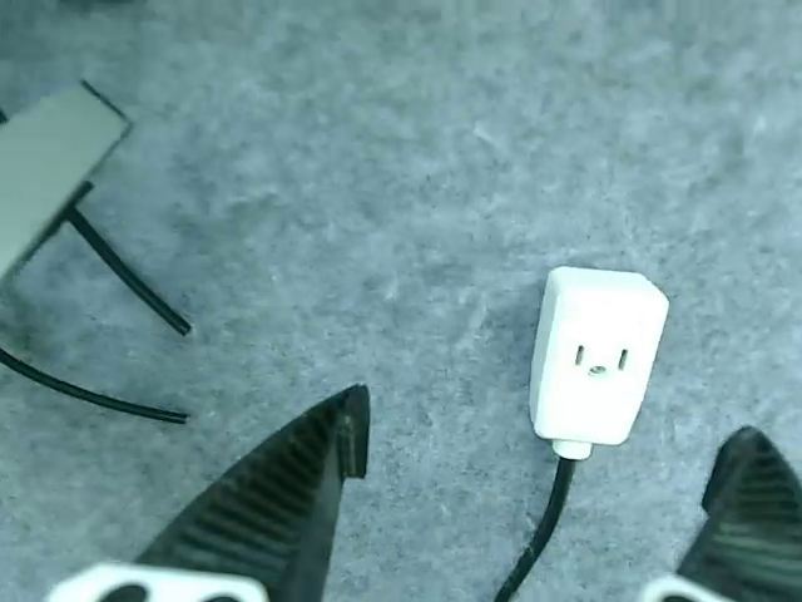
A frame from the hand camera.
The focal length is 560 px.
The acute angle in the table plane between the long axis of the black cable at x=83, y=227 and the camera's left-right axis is 52°.
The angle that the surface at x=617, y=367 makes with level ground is 0°.
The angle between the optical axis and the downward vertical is 22°.
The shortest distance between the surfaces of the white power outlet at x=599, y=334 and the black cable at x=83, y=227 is 10.7 cm.
